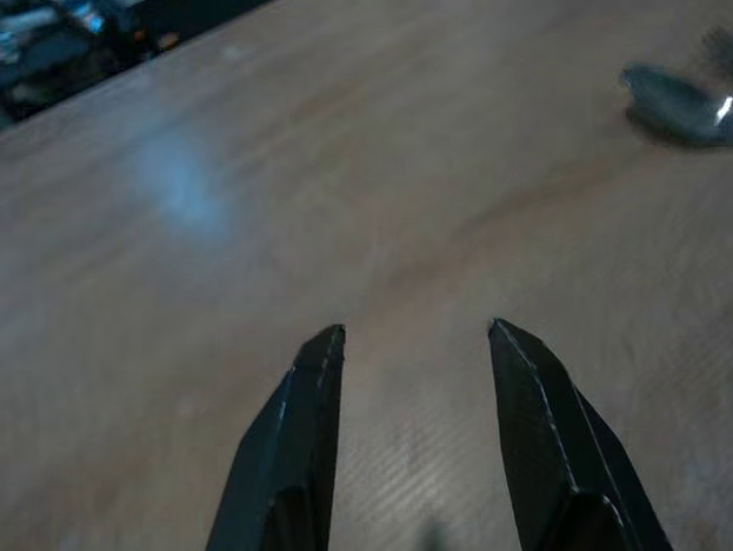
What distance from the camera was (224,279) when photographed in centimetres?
23.7

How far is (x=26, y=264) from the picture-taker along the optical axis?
29.0 centimetres

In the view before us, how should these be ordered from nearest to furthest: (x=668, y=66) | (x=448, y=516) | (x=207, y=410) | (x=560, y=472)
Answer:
(x=560, y=472), (x=448, y=516), (x=207, y=410), (x=668, y=66)

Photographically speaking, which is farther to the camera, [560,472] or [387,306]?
[387,306]

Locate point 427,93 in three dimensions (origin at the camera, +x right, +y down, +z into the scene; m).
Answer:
(0.039, -0.117, 0.311)

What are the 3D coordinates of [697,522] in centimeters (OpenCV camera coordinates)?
(9.0, 6.7, 13.0)

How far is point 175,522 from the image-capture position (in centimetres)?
16.1

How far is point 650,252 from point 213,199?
0.228 m

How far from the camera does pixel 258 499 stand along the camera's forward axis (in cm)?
6.6

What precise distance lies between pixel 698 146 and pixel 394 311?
16.5cm

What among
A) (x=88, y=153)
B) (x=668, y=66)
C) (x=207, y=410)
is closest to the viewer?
(x=207, y=410)

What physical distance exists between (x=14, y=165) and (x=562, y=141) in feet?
1.339

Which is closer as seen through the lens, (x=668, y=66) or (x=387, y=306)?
(x=387, y=306)

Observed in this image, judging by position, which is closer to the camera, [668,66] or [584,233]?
[584,233]

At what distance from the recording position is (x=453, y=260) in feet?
0.687

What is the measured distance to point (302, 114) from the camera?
1.088 ft

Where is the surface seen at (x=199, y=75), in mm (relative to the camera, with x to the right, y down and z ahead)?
(-144, -172, 419)

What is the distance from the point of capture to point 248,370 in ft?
0.644

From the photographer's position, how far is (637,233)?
0.196 metres

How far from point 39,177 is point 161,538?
0.318 m

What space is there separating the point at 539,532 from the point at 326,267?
16.3 cm

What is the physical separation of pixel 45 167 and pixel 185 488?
0.318 metres

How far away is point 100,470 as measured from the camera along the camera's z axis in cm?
18.2
